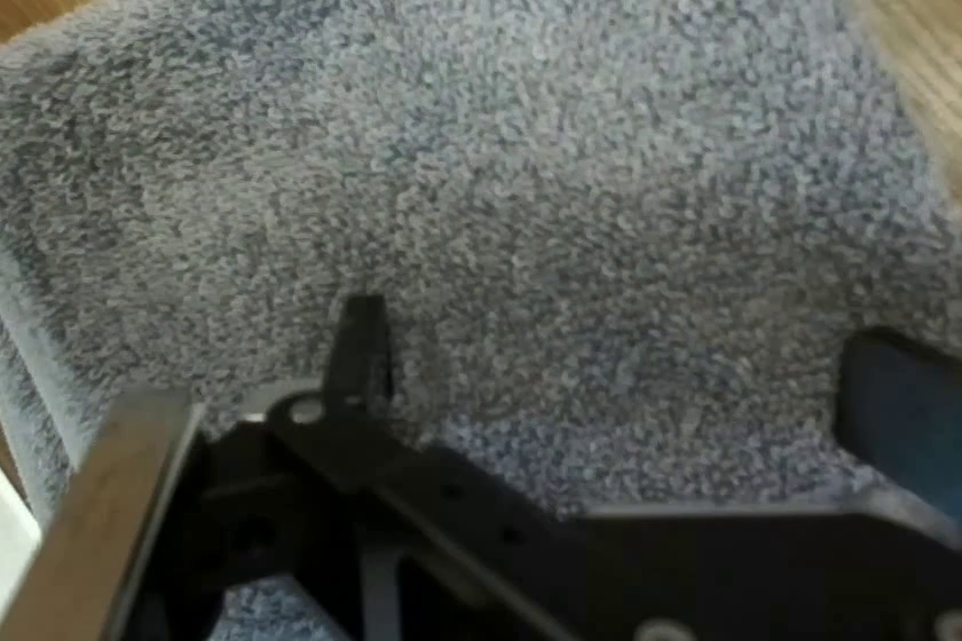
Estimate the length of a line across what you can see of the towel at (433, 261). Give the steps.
Physical size ≈ 20.3 cm
Edge pixels: (17, 461), (874, 50)
Apparent size = √((874 − 17)² + (461 − 50)²) = 950 px
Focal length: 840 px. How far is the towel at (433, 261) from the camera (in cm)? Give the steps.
Depth = focal length × physical size ÷ apparent size = 840 × 20.3 ÷ 950 = 17.9 cm
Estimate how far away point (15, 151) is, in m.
0.183
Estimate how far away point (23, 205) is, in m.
0.183
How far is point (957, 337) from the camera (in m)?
0.155
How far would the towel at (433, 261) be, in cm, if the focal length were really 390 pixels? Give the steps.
Depth = focal length × physical size ÷ apparent size = 390 × 20.3 ÷ 950 = 8.3 cm
